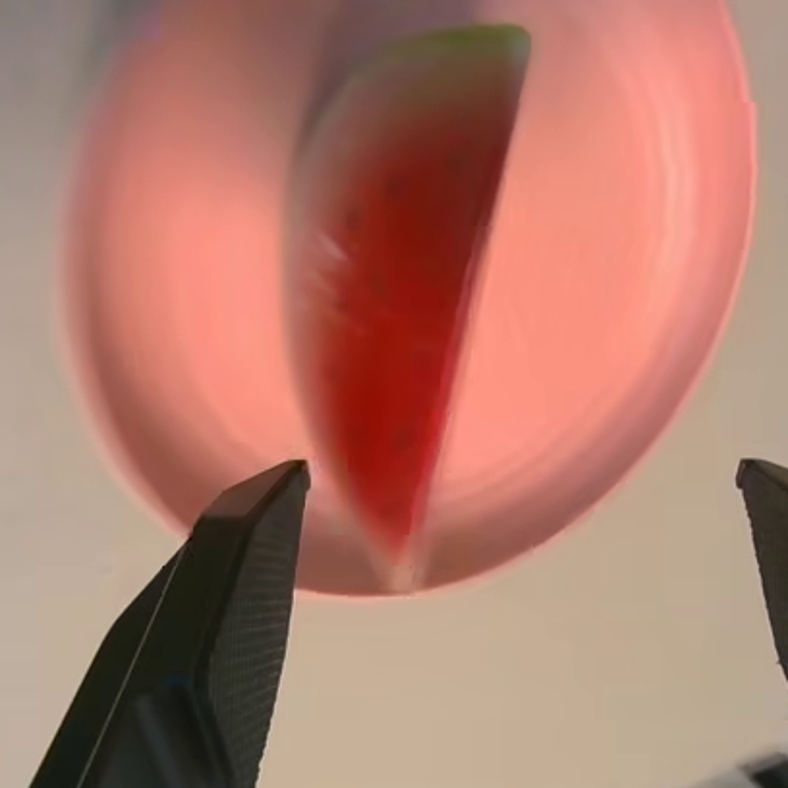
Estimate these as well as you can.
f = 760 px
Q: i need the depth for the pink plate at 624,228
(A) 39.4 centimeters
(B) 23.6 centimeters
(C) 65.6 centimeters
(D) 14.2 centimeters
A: B
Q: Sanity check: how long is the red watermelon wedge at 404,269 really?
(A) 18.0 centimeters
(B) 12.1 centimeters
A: B
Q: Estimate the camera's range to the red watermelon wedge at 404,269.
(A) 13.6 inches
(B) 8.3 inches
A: B
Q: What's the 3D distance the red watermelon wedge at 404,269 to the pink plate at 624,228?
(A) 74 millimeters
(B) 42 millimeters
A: A
